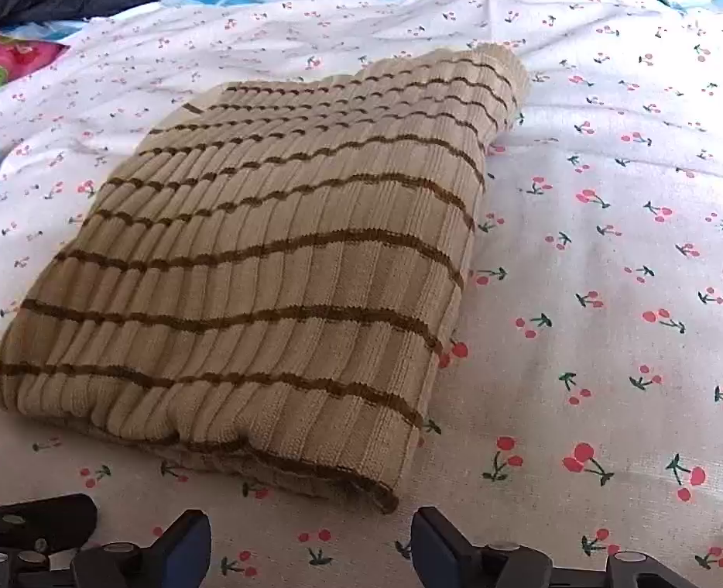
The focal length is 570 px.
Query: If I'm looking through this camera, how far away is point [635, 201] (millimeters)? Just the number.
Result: 270
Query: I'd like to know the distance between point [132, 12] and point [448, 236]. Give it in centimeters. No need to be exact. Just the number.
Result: 73
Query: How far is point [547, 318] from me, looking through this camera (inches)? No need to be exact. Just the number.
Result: 8
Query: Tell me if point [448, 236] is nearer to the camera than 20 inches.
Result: yep
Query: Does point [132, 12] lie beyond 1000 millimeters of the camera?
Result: nope
